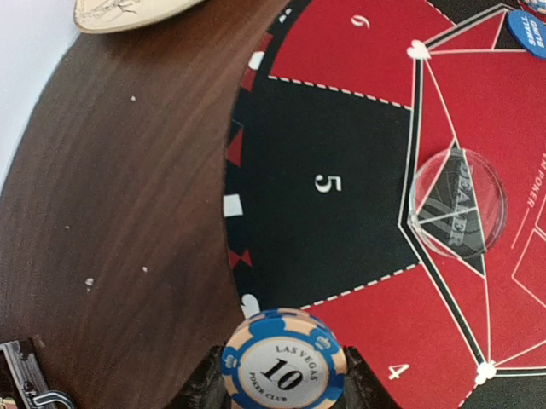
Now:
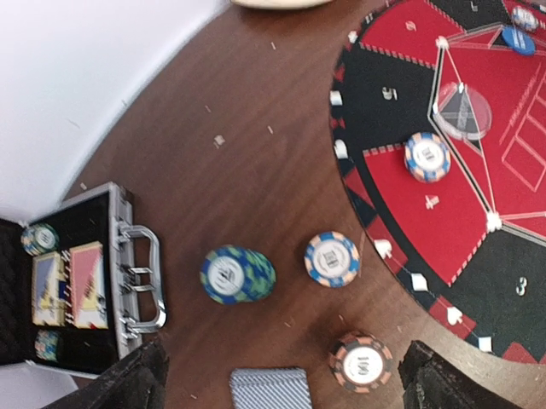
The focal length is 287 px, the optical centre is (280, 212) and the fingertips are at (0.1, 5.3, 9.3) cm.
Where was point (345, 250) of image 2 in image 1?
out of view
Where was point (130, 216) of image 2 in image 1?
[37, 368]
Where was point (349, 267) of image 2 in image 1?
out of view
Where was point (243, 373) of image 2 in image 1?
out of view
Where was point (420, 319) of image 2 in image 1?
out of view
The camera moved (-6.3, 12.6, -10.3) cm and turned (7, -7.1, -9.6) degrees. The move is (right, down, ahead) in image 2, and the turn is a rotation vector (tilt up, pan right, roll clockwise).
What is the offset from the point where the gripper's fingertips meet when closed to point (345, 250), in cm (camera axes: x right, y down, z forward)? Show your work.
Match in image 1: out of view, so can't triangulate
Estimated depth: about 21.5 cm
Right of the camera = (x - centre x) * depth / focal length = (345 - 280) * 21.5 / 287 = 4.9 cm
Down from the camera = (y - centre y) * depth / focal length = (250 - 212) * 21.5 / 287 = 2.8 cm
Offset = (right, down, depth) - fingertips = (4.9, 2.8, 21.5) - (0.1, 5.3, 9.3) = (4.8, -2.5, 12.2) cm
Between the fingers? no
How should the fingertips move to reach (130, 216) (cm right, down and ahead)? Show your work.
Match in image 1: (37, 368)
Lens distortion: too large to triangulate
Estimated depth: about 28.8 cm
Right of the camera: about -16.6 cm
Down from the camera: about 0.4 cm
Offset = (right, down, depth) - fingertips = (-16.6, 0.4, 28.8) - (0.1, 5.3, 9.3) = (-16.7, -4.9, 19.5) cm
Between the fingers? no
